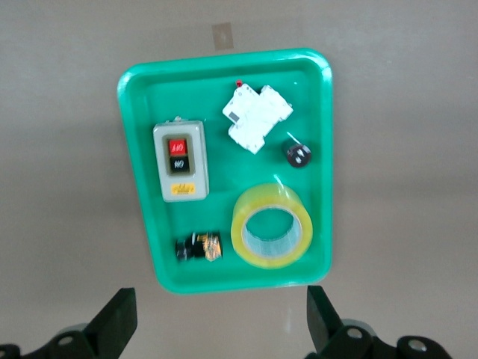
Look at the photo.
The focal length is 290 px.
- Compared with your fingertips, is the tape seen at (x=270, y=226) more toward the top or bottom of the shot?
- Top.
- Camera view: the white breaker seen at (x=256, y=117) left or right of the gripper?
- Right.
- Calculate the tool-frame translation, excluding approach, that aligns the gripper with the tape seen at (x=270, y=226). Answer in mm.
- Right 55 mm / down 30 mm.
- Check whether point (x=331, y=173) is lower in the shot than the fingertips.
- No.
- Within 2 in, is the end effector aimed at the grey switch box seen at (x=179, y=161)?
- No.
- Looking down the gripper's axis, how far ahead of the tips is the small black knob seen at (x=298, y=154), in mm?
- 202 mm.
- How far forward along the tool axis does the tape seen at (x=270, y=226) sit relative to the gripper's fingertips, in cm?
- 27.9 cm.
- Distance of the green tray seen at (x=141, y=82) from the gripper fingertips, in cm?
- 29.4 cm.
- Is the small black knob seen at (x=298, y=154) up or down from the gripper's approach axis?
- Up.
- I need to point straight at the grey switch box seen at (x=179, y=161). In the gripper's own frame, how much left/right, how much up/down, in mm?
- Left 66 mm / up 72 mm.
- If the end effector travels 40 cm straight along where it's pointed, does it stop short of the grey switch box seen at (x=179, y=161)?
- No.
